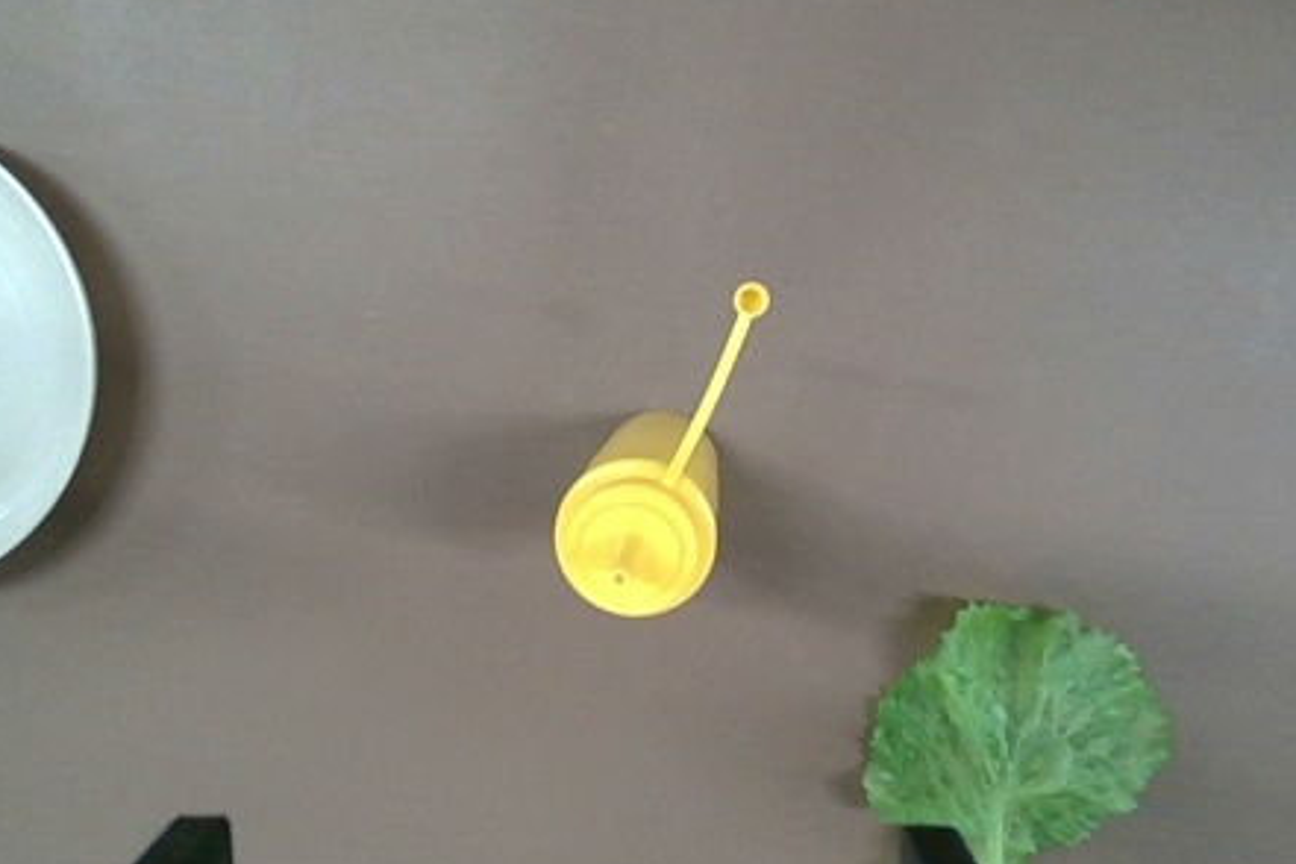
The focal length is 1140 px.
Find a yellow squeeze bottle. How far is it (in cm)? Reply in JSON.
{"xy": [633, 536], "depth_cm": 31.8}
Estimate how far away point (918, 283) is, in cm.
45.6
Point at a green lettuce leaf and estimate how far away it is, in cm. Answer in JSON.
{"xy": [1027, 733], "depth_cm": 45.8}
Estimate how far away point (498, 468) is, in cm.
47.5
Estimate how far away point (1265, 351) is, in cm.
45.1
